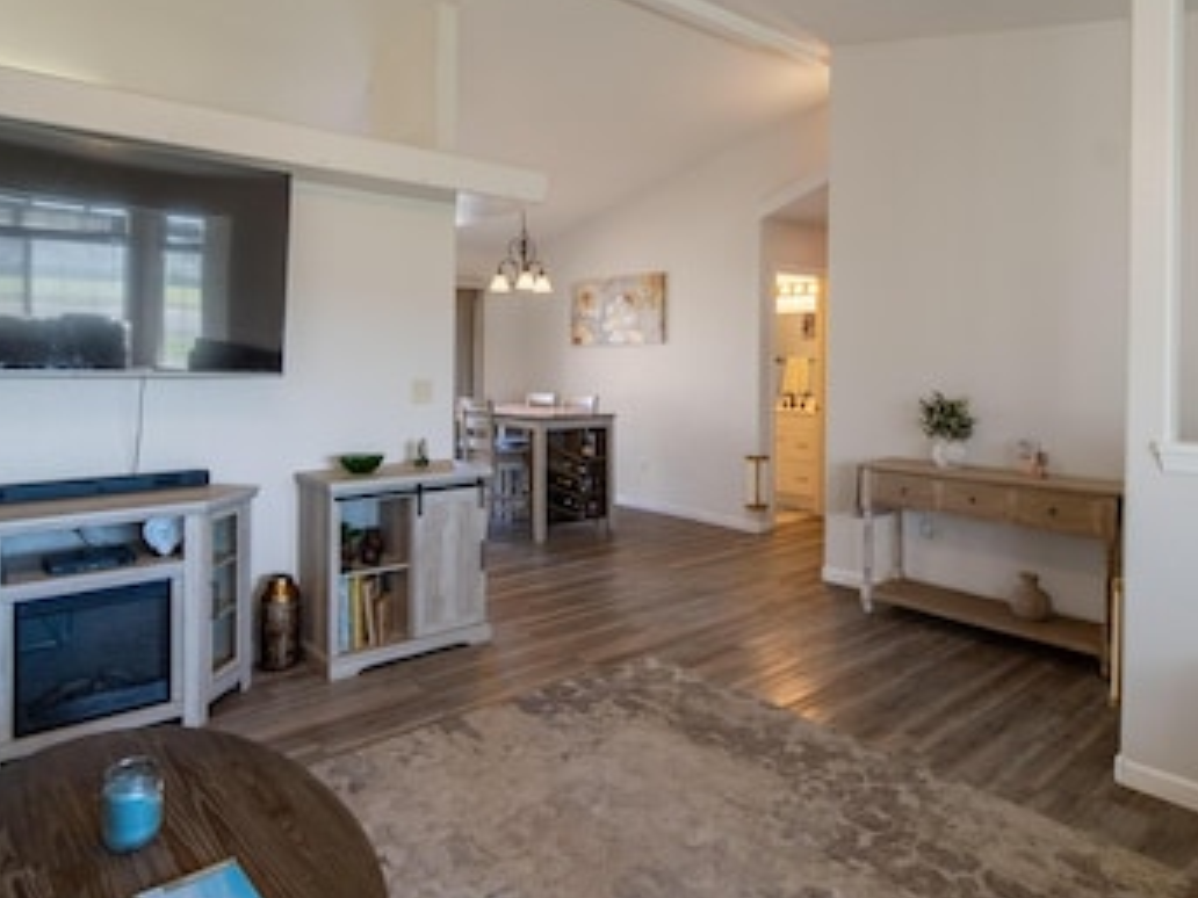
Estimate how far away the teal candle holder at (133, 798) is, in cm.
142.9
